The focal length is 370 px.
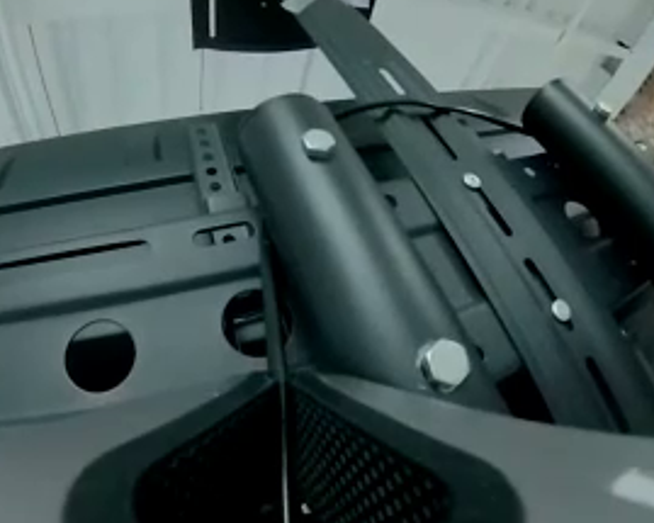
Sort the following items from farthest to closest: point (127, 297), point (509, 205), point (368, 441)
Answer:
point (509, 205) > point (127, 297) > point (368, 441)

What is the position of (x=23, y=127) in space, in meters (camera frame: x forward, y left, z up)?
(1.314, 1.444, 0.594)

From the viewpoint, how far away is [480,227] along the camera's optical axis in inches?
7.83

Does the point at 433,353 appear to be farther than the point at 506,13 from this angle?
No

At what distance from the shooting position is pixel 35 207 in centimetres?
24.4

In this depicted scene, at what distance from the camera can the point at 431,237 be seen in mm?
195

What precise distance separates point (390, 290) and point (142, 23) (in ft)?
5.364

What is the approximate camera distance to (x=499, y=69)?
91.76 inches

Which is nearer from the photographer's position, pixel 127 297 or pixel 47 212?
pixel 127 297

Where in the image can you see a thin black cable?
[278,305]

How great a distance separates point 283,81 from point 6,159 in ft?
5.650

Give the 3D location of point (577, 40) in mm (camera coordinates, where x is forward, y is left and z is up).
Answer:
(2065, -1815, 1448)

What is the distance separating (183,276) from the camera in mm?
155

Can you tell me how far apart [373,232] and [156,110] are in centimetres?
184.9

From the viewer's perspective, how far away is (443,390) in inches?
4.63

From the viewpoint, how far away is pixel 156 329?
0.462ft

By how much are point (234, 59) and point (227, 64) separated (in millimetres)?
44

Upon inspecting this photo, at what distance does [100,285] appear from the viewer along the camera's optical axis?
5.66 inches
